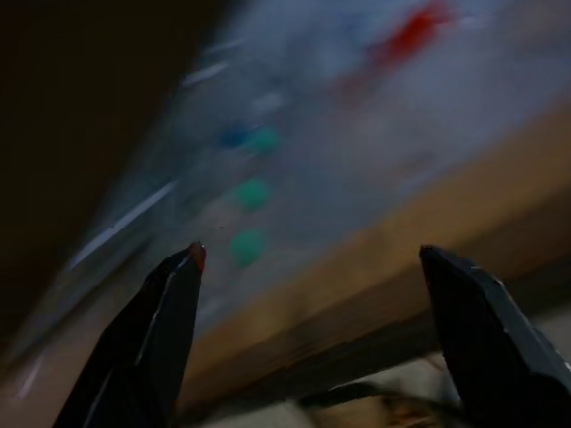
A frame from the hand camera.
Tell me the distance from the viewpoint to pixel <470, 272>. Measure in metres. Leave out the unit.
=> 0.084
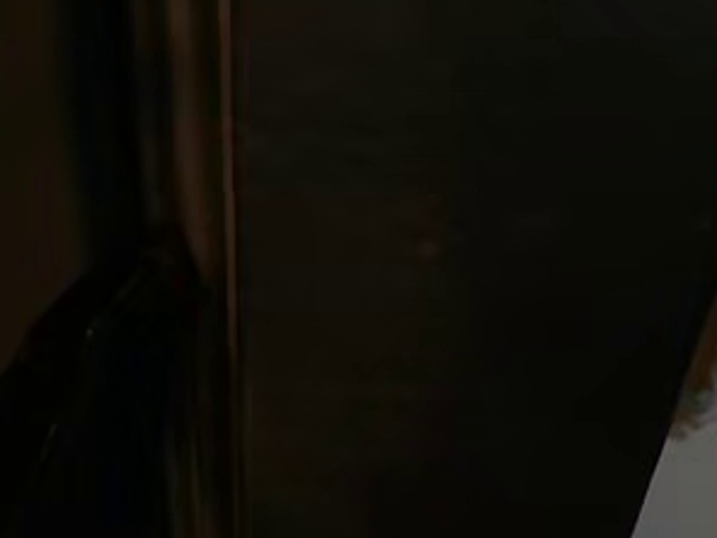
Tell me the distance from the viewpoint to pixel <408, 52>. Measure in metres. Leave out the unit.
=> 0.076
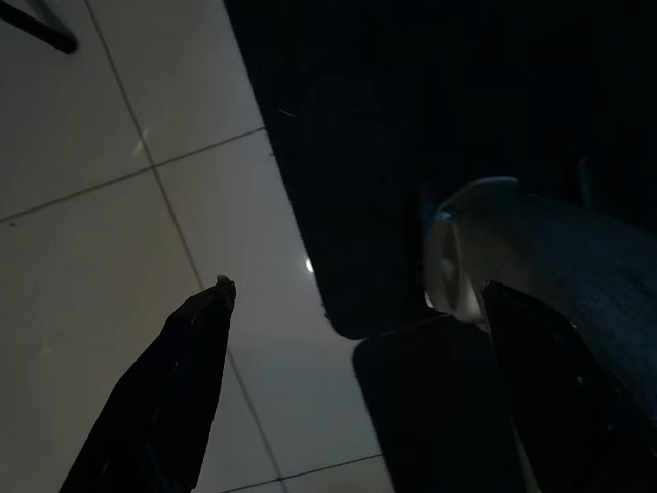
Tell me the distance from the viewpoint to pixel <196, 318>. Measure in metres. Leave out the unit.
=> 0.085
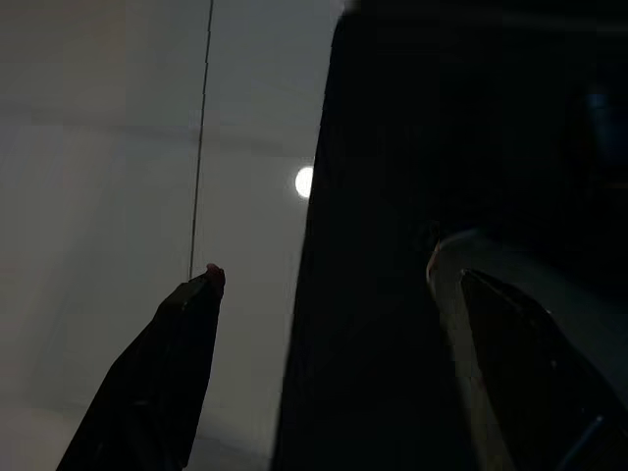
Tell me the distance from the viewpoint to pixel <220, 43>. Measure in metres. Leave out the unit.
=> 0.576
